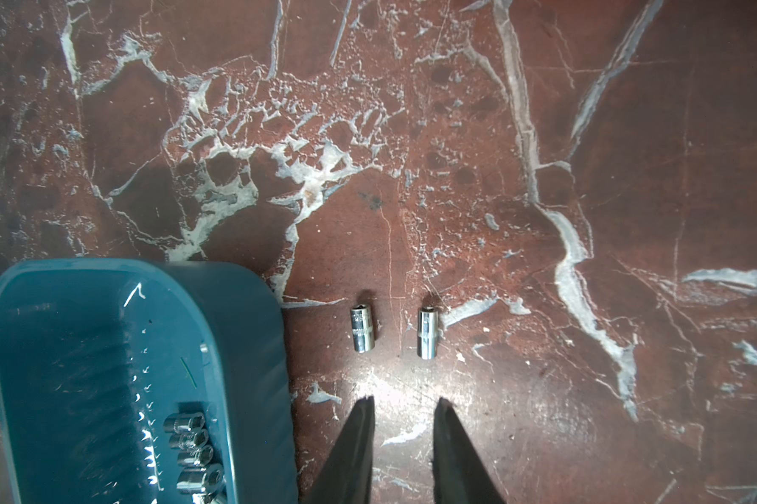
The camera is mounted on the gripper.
> How far is it from the fingertips to the small socket @ (360, 313), in centimetres?
8.1 cm.
